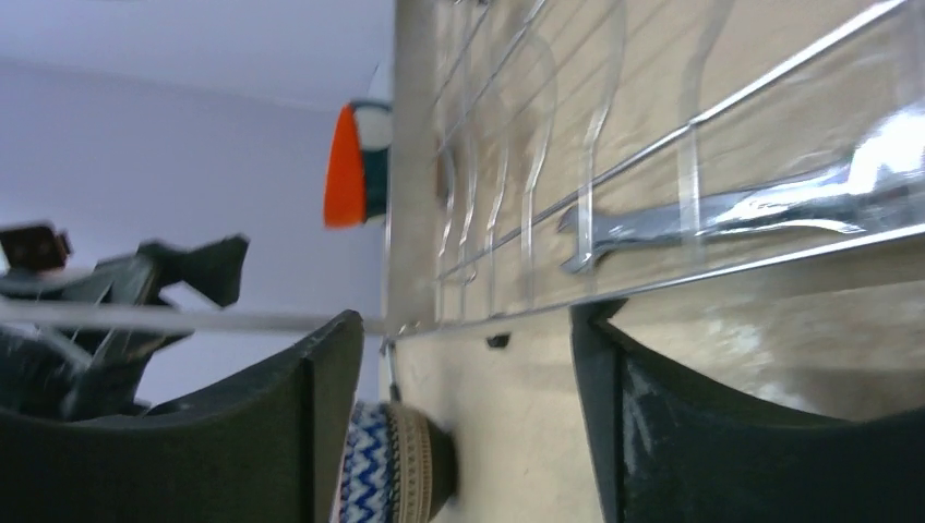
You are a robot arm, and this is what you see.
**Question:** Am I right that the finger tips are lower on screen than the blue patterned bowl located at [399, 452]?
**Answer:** no

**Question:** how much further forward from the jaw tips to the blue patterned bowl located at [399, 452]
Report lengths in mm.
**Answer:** about 33mm

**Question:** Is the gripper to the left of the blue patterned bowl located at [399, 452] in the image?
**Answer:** no

